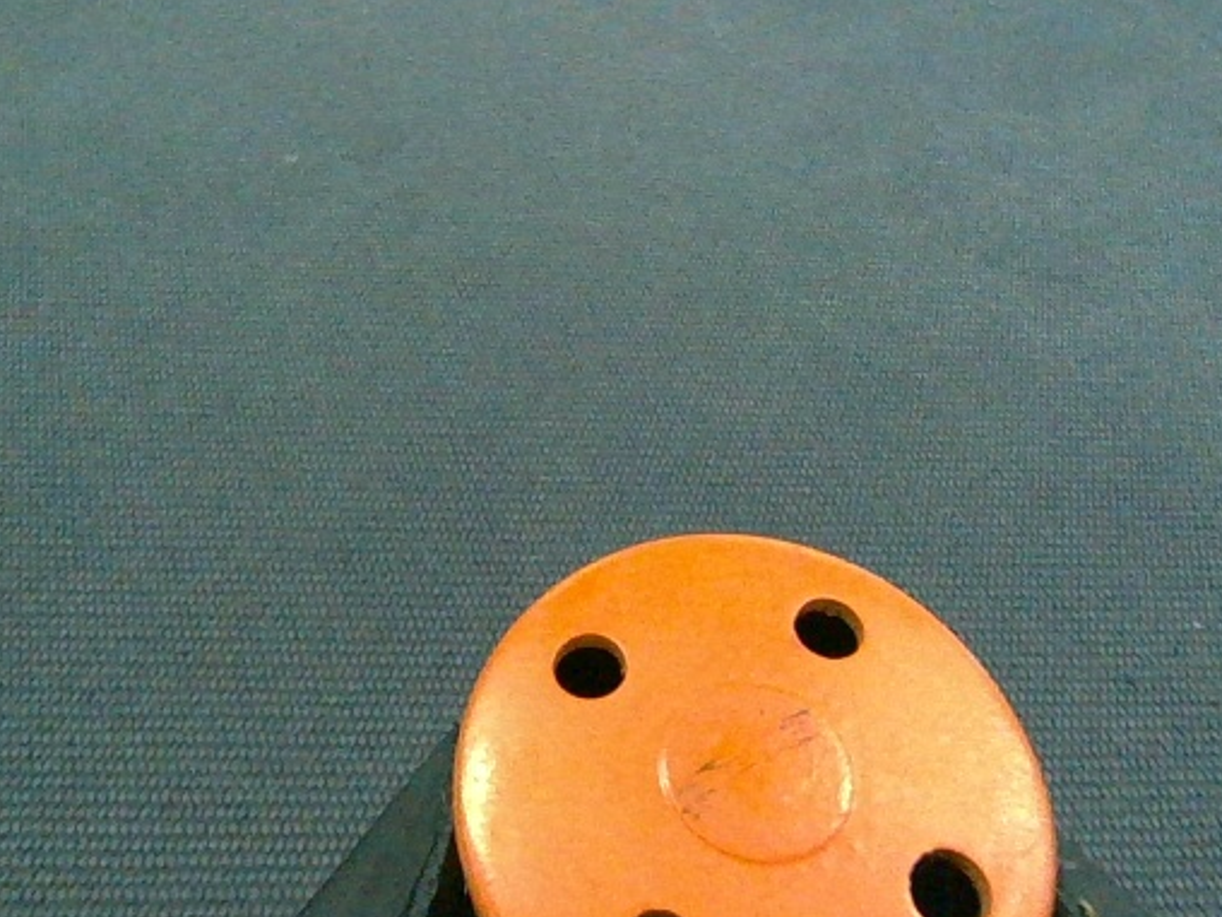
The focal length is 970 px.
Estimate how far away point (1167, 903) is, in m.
0.146
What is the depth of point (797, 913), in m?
0.067
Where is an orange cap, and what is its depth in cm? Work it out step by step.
Position in the image: (754, 819)
Opposite edges: (458, 813), (1050, 813)
Size in pixels = 1050 - 458 = 592 px
Actual size: about 4.5 cm
Distance from the camera = focal length * actual size / size in pixels = 970 * 4.5 / 592 = 7.4 cm
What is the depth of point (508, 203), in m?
0.253
